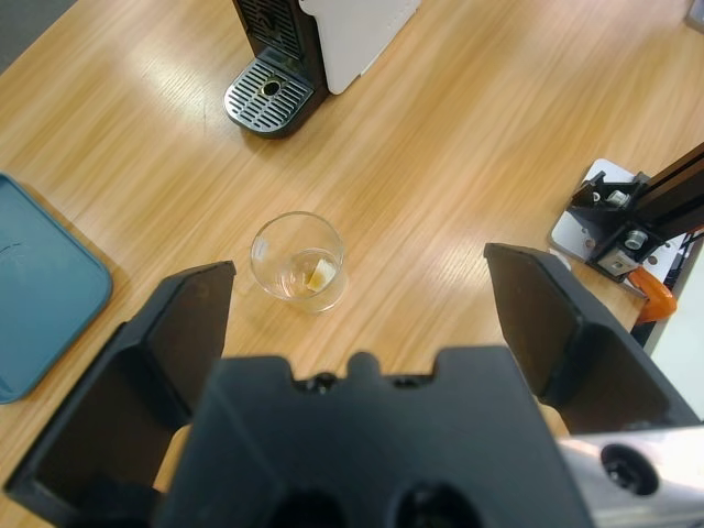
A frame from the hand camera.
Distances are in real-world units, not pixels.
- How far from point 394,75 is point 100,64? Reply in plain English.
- From point 100,64 to point 394,75 it is 14.6in.
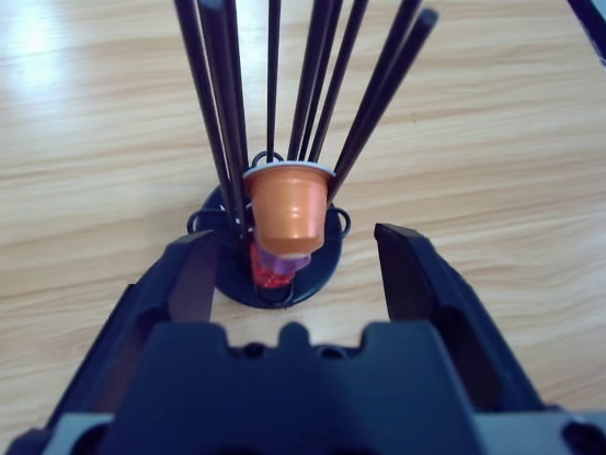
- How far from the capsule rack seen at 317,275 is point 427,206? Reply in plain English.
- From point 427,206 to the capsule rack seen at 317,275 it is 4.5in.
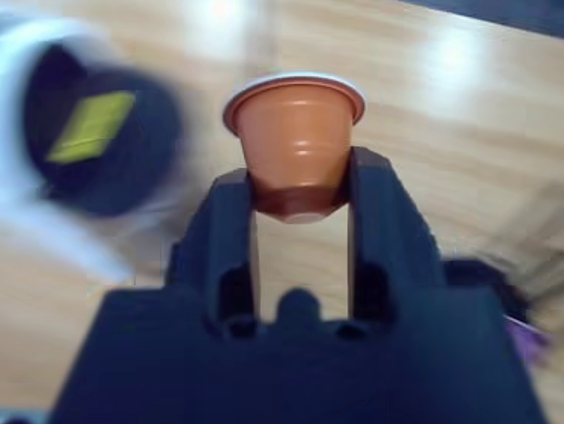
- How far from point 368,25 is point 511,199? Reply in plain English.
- From point 511,199 to point 368,25 it is 9.9in.
